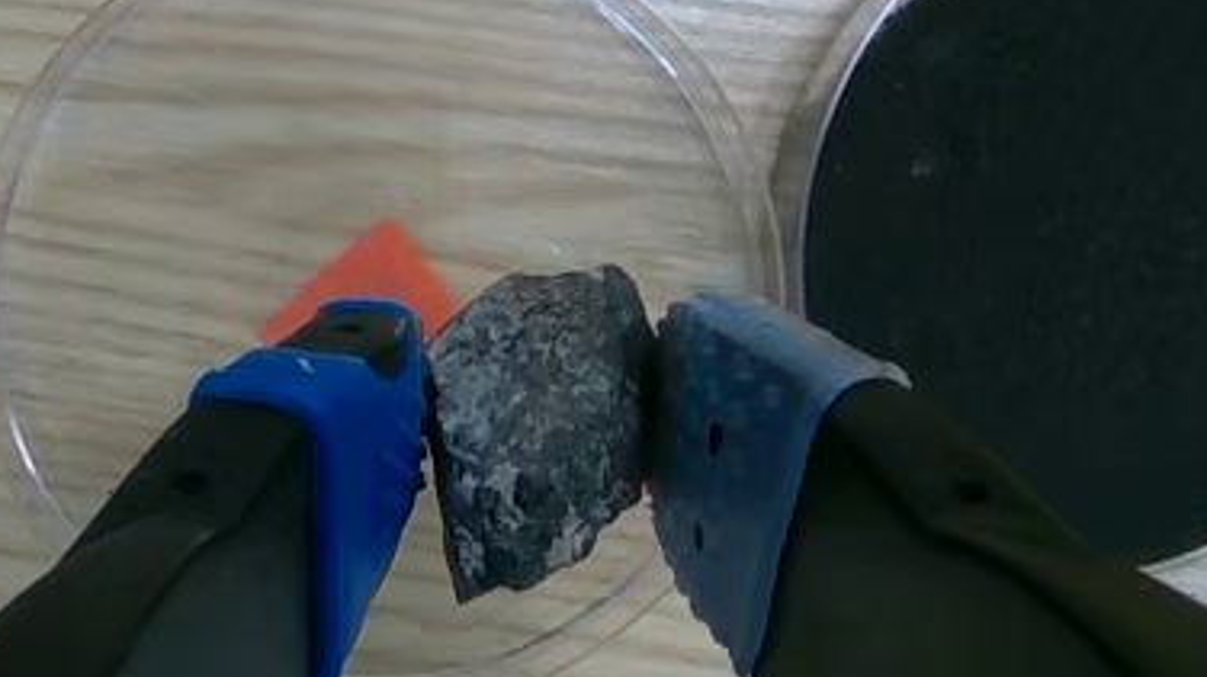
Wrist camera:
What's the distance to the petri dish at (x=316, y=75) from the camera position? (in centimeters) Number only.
15.1
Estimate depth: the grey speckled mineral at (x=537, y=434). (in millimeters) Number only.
136
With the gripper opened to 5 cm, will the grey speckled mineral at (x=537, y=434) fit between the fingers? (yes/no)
yes
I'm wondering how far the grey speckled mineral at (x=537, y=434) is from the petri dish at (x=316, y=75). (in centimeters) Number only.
5.1
